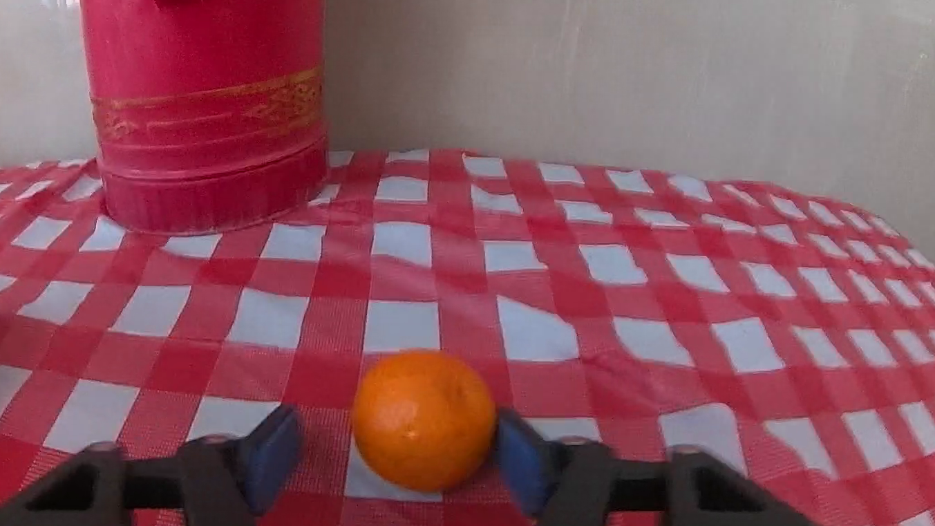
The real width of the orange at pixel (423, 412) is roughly 3.9 cm.
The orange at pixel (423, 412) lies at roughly 13.2 cm from the camera.
